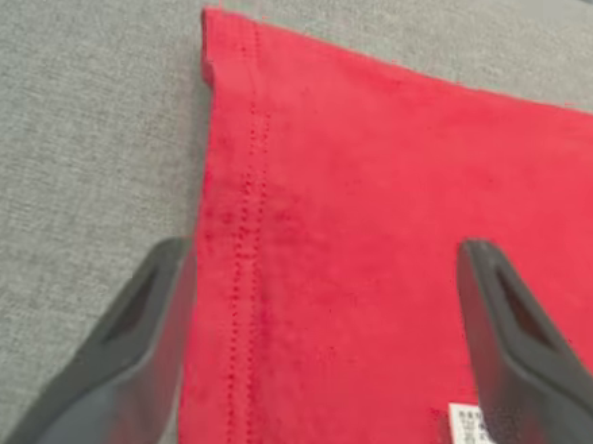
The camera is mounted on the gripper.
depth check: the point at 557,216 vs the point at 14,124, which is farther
the point at 557,216
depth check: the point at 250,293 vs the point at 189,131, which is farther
the point at 189,131
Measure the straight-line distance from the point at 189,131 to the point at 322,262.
2 in
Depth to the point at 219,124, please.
8 in
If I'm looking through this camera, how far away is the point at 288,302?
7 in
